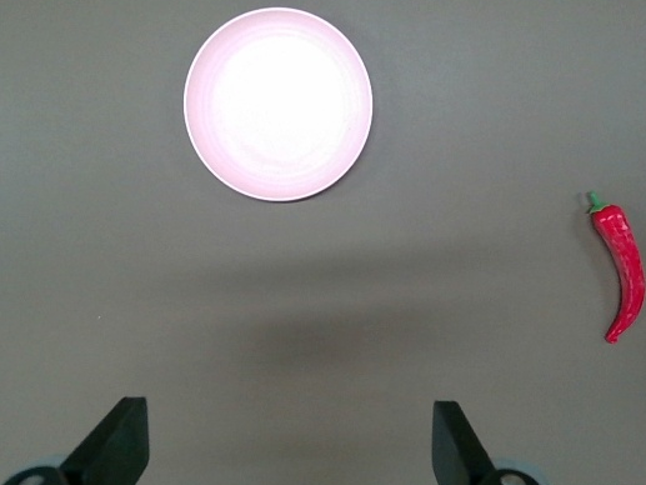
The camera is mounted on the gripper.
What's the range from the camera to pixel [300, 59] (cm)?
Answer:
I'd estimate 50.5 cm.
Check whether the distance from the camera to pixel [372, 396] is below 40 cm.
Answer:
no
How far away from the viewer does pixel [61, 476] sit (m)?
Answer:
Pixel [61, 476] sits about 0.109 m away.
